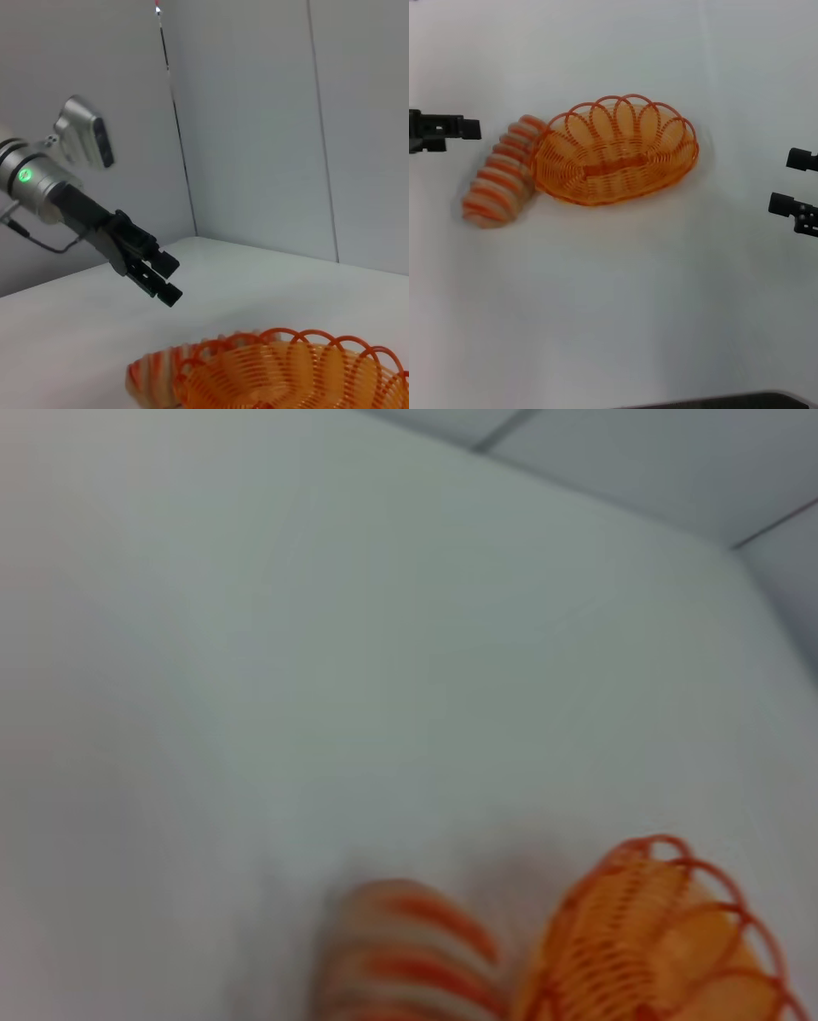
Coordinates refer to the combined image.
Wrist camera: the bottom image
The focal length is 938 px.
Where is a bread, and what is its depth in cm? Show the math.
Position in the image: (411, 966)
Edge pixels: (318, 957), (497, 957)
Span in the image = 497 - 318 = 179 px
Physical span ≈ 5.2 cm
Distance from the camera = focal length · physical span / span in the image = 938 · 5.2 / 179 = 27.2 cm
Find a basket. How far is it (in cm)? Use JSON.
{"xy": [649, 958], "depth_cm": 36.5}
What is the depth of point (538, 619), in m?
0.486
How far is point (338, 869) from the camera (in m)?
0.299
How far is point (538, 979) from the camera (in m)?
0.287
